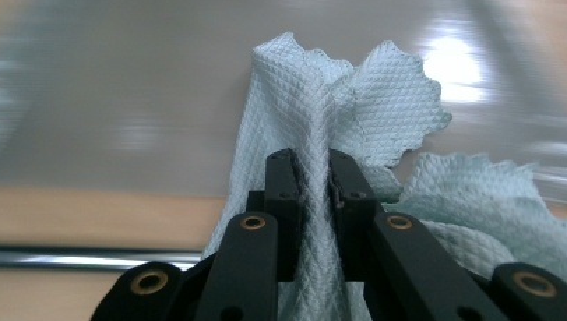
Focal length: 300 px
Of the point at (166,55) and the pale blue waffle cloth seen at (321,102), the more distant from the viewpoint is the point at (166,55).
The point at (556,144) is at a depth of 0.180 metres.
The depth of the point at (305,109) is 0.103 metres.
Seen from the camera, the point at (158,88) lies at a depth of 0.187 metres.
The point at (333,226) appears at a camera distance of 0.081 metres.
